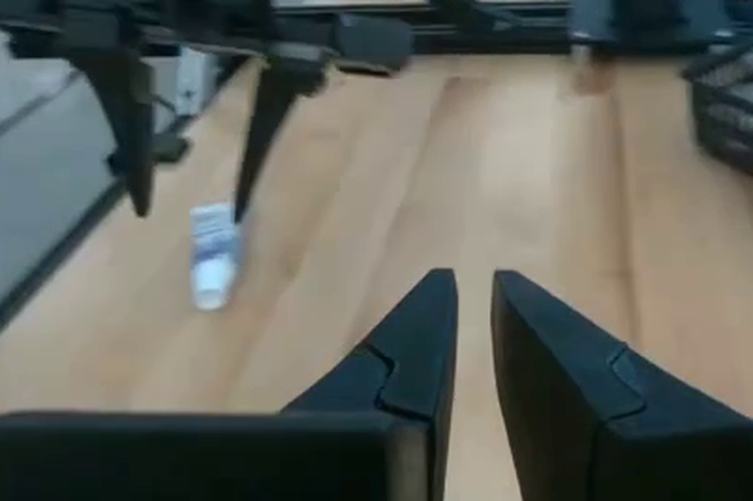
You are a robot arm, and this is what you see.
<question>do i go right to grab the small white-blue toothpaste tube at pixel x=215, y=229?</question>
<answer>No</answer>
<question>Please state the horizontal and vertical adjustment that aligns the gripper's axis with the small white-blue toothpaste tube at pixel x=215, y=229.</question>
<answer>Left: 5.3 inches, down: 3.7 inches</answer>
